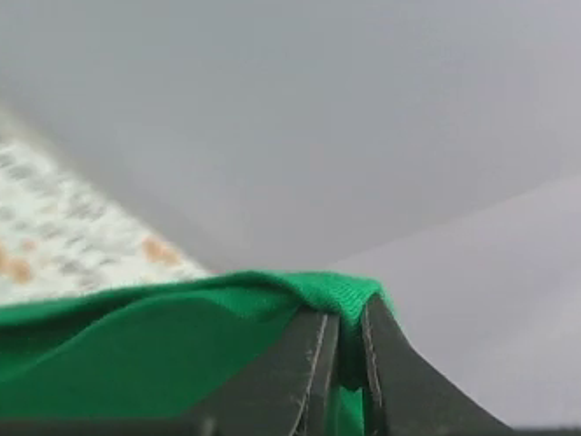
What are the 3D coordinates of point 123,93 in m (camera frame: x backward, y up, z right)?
(-0.873, 0.154, -0.206)

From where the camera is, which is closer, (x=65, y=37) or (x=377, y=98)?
(x=65, y=37)

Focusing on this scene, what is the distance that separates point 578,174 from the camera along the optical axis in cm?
104.5

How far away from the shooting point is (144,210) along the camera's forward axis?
1048 mm

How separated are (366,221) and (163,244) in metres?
0.322

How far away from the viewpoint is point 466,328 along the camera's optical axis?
1.020m

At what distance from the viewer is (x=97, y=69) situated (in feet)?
2.759

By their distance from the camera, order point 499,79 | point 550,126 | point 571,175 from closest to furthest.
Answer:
point 499,79
point 550,126
point 571,175

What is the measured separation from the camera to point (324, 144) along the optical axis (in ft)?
3.156

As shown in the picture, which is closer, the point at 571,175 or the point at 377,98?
the point at 377,98

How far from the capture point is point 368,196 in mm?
1061

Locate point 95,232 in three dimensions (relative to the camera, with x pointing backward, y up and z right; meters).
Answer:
(-0.938, -0.019, -0.258)

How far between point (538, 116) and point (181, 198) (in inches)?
20.97

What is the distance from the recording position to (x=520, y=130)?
959 millimetres

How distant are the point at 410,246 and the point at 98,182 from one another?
504 millimetres

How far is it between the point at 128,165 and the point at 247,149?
0.167 metres

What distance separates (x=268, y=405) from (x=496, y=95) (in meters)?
0.885

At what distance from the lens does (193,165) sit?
0.985 metres

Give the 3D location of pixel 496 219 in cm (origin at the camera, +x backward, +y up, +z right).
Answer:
(-108.4, -0.3, 33.2)

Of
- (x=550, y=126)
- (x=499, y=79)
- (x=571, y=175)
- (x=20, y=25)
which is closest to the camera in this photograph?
(x=20, y=25)

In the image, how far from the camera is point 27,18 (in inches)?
30.85

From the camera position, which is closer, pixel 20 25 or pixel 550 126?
pixel 20 25

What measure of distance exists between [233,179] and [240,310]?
2.880 ft
